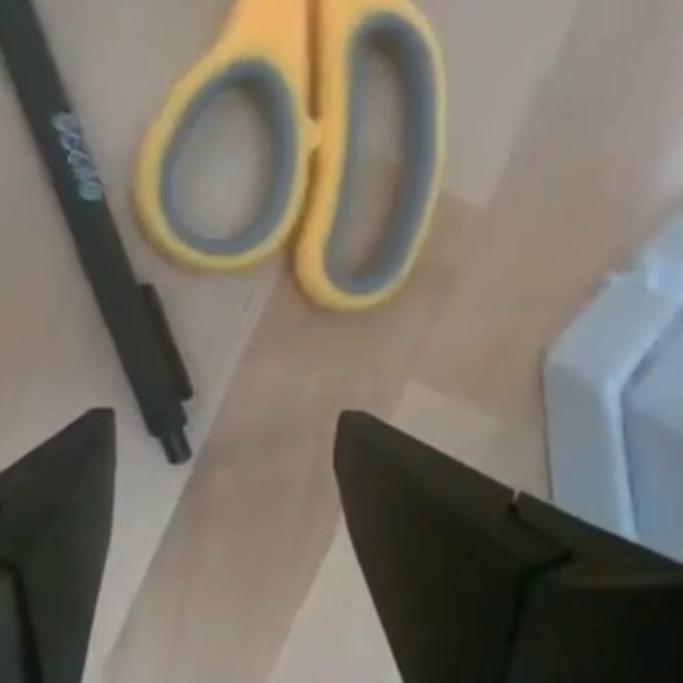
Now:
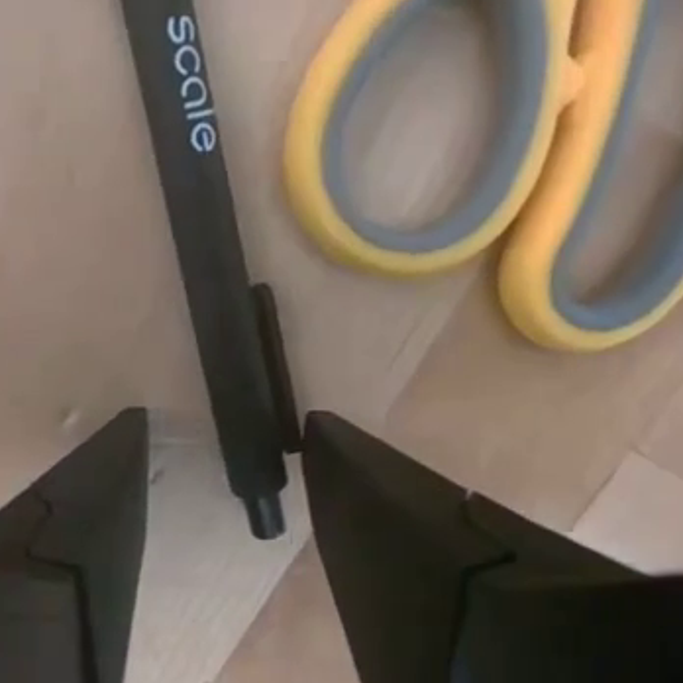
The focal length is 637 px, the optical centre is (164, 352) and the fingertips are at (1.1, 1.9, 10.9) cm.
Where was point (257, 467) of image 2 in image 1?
[166, 414]
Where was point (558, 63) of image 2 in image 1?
[302, 124]
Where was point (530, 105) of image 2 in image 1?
[290, 152]
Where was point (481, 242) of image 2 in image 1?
[273, 244]
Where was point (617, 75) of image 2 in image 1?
[342, 127]
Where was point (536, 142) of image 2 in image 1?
[297, 176]
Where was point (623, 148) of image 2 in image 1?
[358, 173]
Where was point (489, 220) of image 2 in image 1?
[276, 229]
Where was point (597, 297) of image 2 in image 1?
[360, 272]
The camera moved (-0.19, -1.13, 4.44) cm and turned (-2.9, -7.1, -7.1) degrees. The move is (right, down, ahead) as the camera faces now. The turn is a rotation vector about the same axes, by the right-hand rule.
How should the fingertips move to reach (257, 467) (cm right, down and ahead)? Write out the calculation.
Same point in image 1: (166, 414)
Lens distortion: small
With the camera's turn undone = (166, 414) rotated by (2.9, 7.1, 7.1) degrees = (239, 387)
Disparity in y = 387 - 467 = -80 px
Pixels from centre = 387 - 352 = 35 px
Depth = (focal length * move down - pixels from centre * move ahead) / disparity = (637 * (-1.13) - 35 * 4.44) / (-80) = (-719.81 - 155.4) / (-80) = -875.21 / (-80) = 10.9 cm
Right of the camera = (x - centre x) * depth / focal length = (257 - 164) * 10.9 / 637 = 1.6 cm
Down from the camera = (y - centre y) * depth / focal length = (467 - 352) * 10.9 / 637 = 2.0 cm
From the fingertips = (right, down, depth) - fingertips = (1.6, 2.0, 10.9) - (1.1, 1.9, 10.9) = (0.5, 0.1, 0.0) cm
Between the fingers? yes
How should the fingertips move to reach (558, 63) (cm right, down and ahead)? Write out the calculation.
Same point in image 1: (302, 124)
Lens distortion: small
With the camera's turn undone = (302, 124) rotated by (2.9, 7.1, 7.1) degrees = (422, 102)
Disparity in x = 422 - 558 = -136 px
Pixels from centre = 422 - 164 = 258 px
Depth = (focal length * move right - pixels from centre * move ahead) / disparity = (637 * (-0.19) - 258 * 4.44) / (-136) = (-121.03 - 1145.52) / (-136) = -1266.55 / (-136) = 9.3 cm
Right of the camera = (x - centre x) * depth / focal length = (558 - 164) * 9.3 / 637 = 5.8 cm
Down from the camera = (y - centre y) * depth / focal length = (63 - 352) * 9.3 / 637 = -4.2 cm
From the fingertips = (right, down, depth) - fingertips = (5.8, -4.2, 9.3) - (1.1, 1.9, 10.9) = (4.7, -6.1, -1.6) cm
Between the fingers? no
